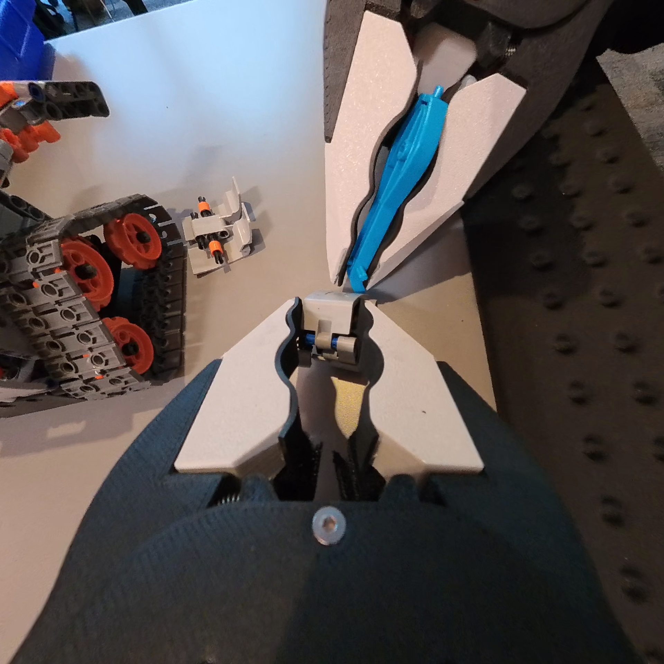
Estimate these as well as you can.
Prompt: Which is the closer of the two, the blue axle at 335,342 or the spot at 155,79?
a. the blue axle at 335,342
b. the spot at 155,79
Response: a

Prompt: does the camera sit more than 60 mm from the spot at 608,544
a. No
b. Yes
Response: b

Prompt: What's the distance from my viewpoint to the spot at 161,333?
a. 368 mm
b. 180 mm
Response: b

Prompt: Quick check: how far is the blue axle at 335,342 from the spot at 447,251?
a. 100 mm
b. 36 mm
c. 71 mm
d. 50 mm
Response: a

